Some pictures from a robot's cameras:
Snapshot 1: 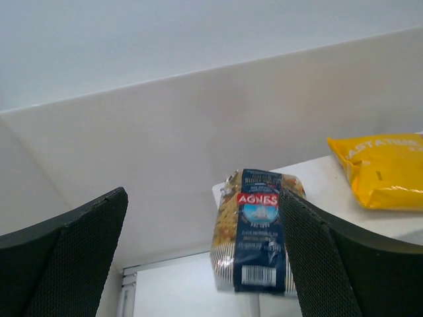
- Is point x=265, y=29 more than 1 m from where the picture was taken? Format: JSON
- {"estimate": false}
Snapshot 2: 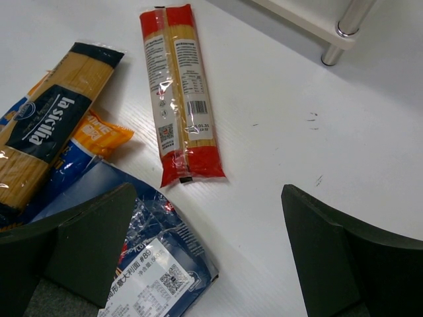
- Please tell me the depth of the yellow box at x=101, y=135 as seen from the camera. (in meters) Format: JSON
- {"estimate_m": 0.345}
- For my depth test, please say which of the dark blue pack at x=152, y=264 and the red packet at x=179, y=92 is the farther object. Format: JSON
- {"estimate": "red packet"}
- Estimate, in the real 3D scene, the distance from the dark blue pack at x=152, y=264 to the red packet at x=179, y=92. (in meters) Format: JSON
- {"estimate_m": 0.226}
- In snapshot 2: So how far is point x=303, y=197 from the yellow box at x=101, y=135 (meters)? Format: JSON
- {"estimate_m": 0.302}
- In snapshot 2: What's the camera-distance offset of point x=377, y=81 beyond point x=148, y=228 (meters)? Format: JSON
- {"estimate_m": 0.085}
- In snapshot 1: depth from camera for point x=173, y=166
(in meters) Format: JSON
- {"estimate_m": 0.599}
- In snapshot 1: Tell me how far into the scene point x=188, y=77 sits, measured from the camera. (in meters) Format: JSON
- {"estimate_m": 0.489}
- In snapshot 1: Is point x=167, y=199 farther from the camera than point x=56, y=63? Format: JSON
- {"estimate": true}
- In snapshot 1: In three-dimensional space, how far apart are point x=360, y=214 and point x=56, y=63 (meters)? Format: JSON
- {"estimate_m": 0.602}
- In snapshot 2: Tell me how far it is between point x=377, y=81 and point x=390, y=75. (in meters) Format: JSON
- {"estimate_m": 0.023}
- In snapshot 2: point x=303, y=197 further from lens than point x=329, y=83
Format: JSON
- {"estimate": false}
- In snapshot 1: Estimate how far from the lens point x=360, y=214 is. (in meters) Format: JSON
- {"estimate_m": 0.411}
